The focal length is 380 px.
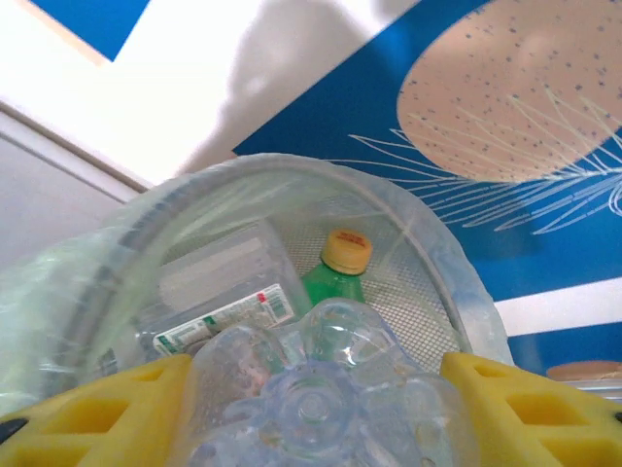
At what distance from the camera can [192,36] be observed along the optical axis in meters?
0.29

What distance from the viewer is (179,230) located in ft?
0.47

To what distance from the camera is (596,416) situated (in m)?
0.06

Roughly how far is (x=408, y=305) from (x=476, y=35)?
0.19 metres

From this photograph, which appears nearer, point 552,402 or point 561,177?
point 552,402

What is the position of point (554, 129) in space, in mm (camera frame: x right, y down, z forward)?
(196, -83, 305)

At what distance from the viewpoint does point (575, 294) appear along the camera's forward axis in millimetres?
497

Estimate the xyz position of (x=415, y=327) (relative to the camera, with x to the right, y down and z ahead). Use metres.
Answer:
(0.076, 0.069, 0.278)

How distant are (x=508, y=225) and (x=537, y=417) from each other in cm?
38.4

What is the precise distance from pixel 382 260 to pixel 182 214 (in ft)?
0.53

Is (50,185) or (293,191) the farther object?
(50,185)

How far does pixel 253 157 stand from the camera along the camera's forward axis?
0.17 m

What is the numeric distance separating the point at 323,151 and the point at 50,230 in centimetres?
26.9

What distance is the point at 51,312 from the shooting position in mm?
102

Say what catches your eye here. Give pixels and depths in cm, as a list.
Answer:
- green bottle (335, 277): 24.8 cm

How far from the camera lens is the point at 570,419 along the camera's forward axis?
6.3 centimetres

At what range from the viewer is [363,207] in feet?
0.78

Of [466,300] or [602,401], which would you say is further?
[466,300]
